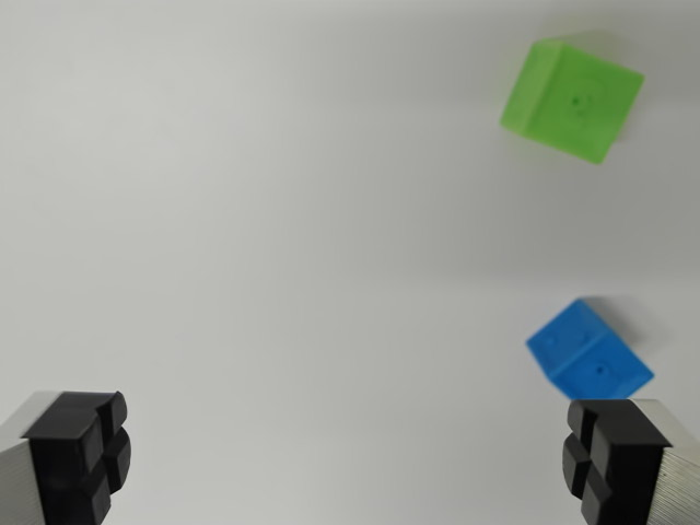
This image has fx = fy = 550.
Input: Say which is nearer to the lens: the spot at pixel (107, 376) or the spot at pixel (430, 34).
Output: the spot at pixel (430, 34)
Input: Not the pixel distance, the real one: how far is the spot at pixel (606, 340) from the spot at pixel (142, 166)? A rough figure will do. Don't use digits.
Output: three hundred forty-three millimetres
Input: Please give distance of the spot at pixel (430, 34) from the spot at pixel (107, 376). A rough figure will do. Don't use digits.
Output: three hundred fifty-six millimetres
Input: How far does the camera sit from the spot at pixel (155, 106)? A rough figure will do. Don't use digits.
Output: three hundred seventy-seven millimetres
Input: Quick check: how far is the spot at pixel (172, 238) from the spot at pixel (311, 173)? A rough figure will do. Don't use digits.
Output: one hundred fourteen millimetres
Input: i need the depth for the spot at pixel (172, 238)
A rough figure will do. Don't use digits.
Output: four hundred nine millimetres
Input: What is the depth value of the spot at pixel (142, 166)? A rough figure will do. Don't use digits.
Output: three hundred ninety-one millimetres
